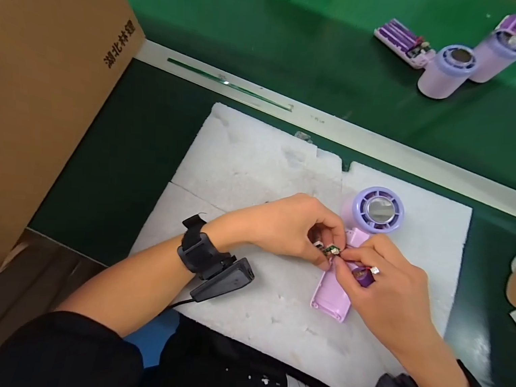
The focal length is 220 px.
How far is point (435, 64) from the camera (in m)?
0.334
